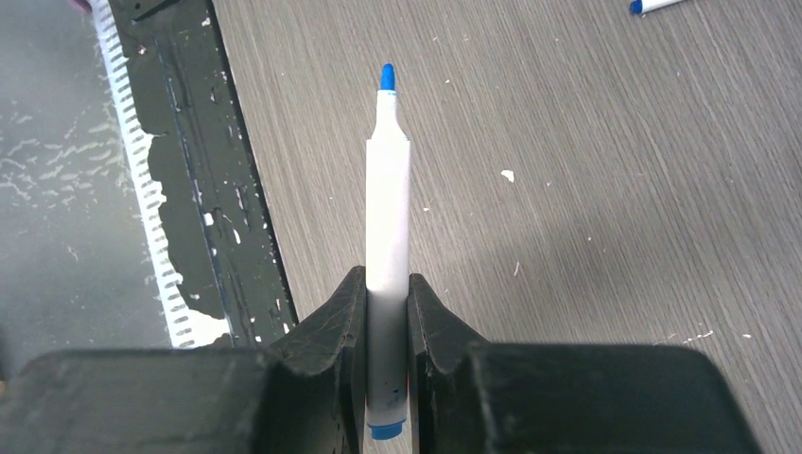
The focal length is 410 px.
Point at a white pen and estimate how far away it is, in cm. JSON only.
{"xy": [388, 144], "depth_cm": 10.9}
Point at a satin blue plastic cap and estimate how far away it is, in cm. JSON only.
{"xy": [382, 432], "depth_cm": 11.7}
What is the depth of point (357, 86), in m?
0.321
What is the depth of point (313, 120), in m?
0.332
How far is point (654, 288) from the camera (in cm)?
25.6
